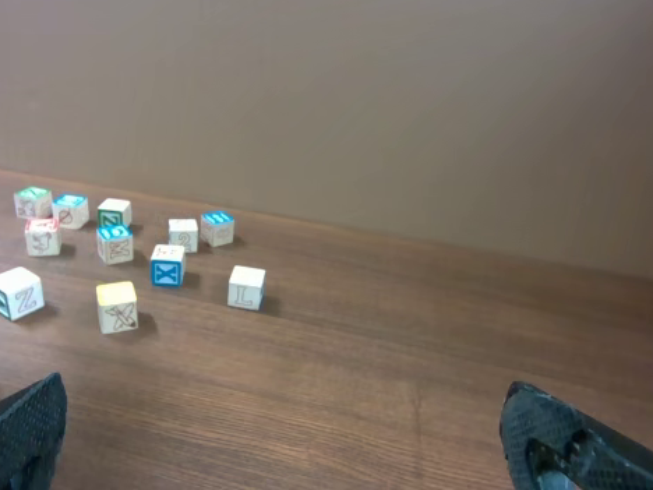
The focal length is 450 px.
Query: I need to line up with the blue-faced cube at <169, 254>. How far sideways?
Result: About 4.6 in to the left.
Query: sideways move needed to align with the pale cube at <14, 286>?
Result: Roughly 8.8 in to the left.
Query: The pale cube at <14, 286>: how far in front of the fingers, along the direction the hand points?
Result: 9.7 in from the fingertips.
Query: How far does the TCP still need to travel forward to reach the level of the blue-faced cube at <169, 254>?
Result: Close to 12.9 in.
